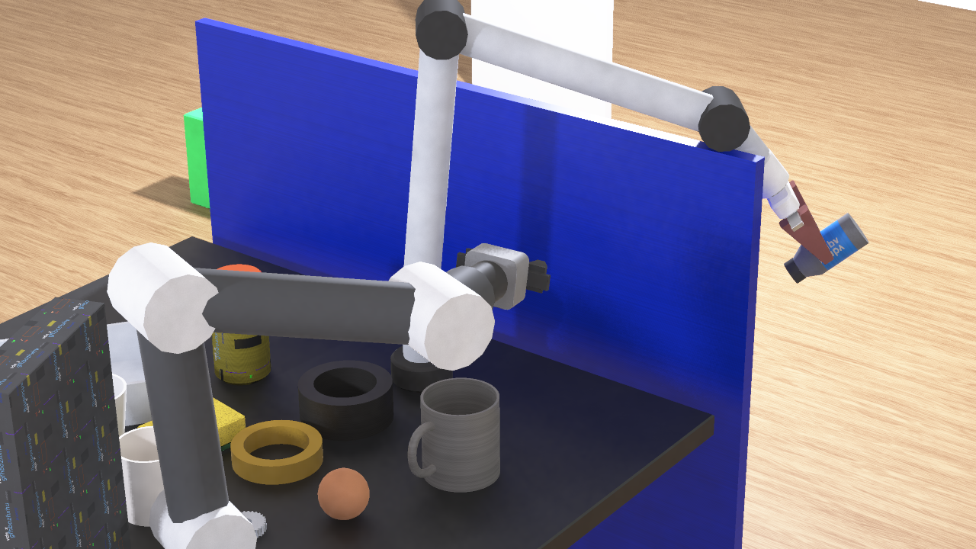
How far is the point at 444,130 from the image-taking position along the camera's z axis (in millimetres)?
2163

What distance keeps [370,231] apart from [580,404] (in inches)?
18.40

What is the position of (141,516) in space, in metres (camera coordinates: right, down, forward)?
(-0.379, 0.265, 2.020)

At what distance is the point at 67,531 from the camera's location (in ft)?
5.98

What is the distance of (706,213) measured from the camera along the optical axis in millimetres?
2200

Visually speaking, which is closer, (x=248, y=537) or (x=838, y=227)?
(x=248, y=537)

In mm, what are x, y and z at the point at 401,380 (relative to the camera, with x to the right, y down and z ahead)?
(-107, 132, 2290)

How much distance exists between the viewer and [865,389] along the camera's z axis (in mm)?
3850

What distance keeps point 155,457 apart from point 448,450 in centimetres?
33.0

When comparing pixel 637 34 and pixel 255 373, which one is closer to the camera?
pixel 255 373

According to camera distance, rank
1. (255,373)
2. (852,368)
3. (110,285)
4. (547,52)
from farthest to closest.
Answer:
1. (852,368)
2. (255,373)
3. (547,52)
4. (110,285)

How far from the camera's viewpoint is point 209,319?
67.24 inches

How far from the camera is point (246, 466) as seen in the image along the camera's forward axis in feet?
6.89

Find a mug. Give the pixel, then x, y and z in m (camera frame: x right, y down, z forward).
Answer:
(458, 435), at (-0.033, 0.179, 2.050)

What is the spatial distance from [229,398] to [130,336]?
17.2cm

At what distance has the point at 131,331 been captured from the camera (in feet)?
7.73

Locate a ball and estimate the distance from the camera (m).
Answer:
[343, 493], 2.000 m

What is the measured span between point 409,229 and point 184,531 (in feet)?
1.83

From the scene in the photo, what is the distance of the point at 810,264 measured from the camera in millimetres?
2257
